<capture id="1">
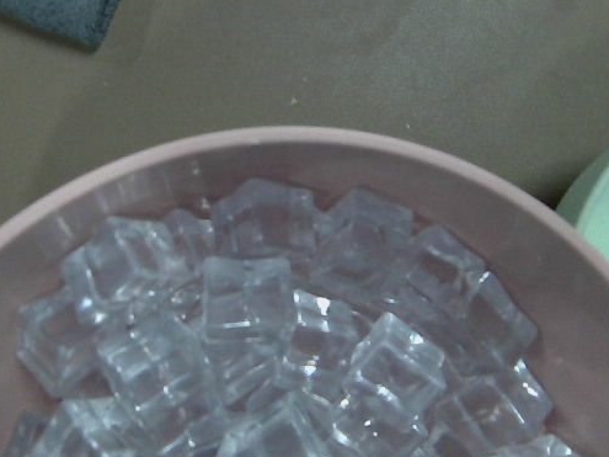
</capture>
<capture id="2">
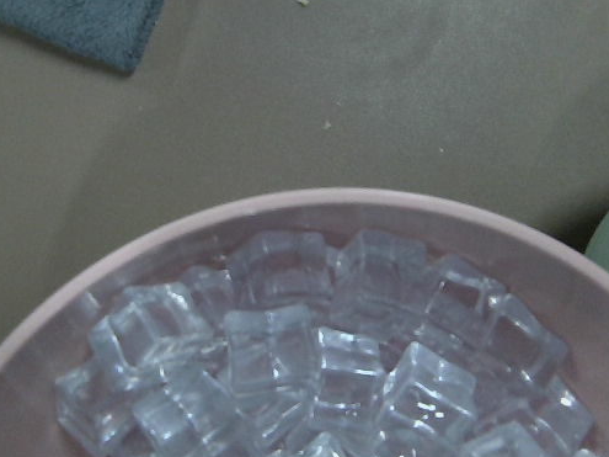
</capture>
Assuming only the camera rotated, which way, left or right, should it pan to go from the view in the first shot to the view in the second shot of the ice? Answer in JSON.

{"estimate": "right"}

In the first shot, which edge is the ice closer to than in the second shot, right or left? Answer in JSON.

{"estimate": "right"}

